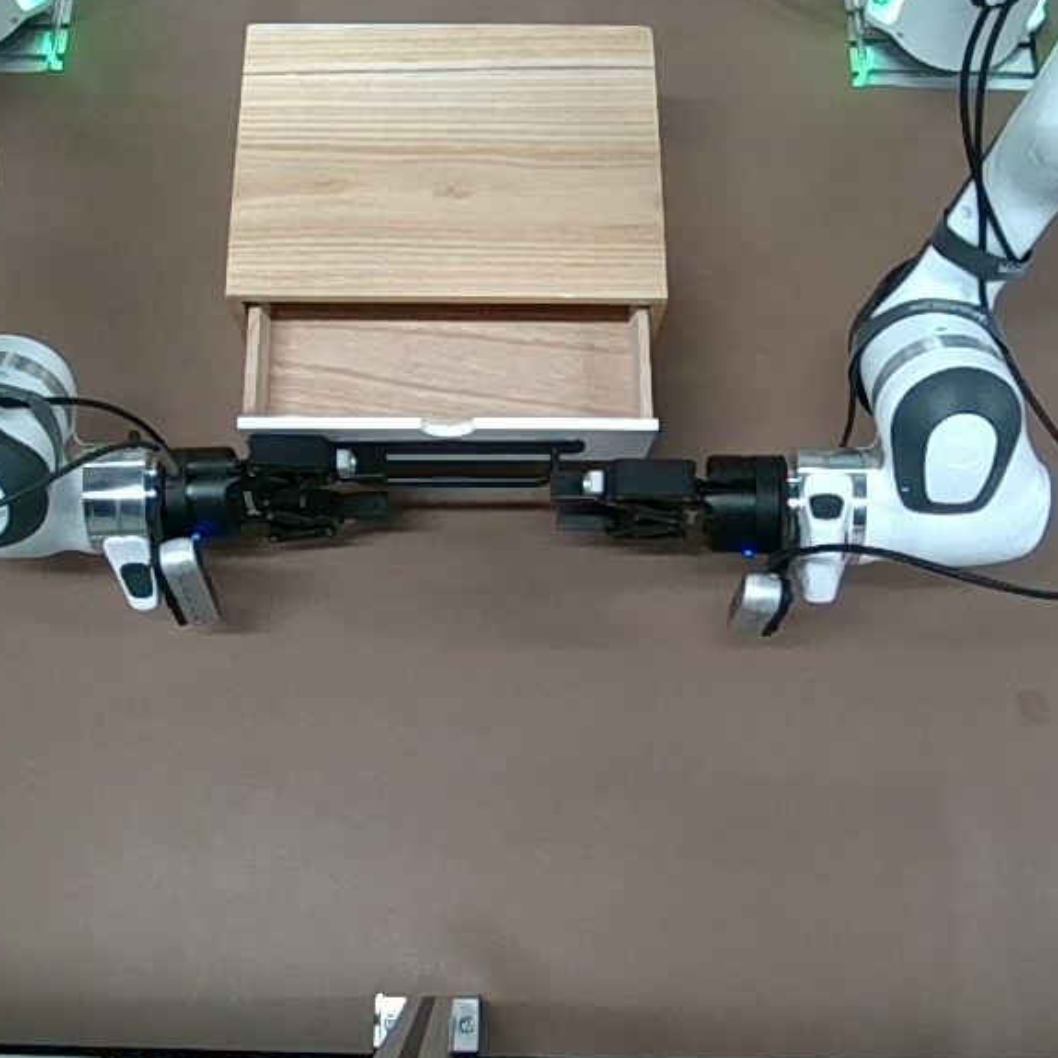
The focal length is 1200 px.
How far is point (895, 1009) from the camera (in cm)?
96.8
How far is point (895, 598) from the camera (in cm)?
107.8
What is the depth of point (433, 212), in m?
0.965
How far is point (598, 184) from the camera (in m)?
0.971
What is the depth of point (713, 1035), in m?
0.966
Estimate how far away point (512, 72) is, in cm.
100.5
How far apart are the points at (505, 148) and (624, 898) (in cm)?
62.9
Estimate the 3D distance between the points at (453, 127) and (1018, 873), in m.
0.777
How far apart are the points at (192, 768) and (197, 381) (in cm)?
36.3
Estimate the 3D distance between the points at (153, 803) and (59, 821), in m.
0.080
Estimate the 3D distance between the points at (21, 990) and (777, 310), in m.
0.909
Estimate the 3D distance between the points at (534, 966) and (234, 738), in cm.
31.5
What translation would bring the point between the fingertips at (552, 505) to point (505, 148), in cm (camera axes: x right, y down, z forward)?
-3.4, -29.1, 5.4
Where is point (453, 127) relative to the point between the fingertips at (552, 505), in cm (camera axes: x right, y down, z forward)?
-7.6, -30.9, 6.0
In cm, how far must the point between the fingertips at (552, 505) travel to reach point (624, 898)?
34.4
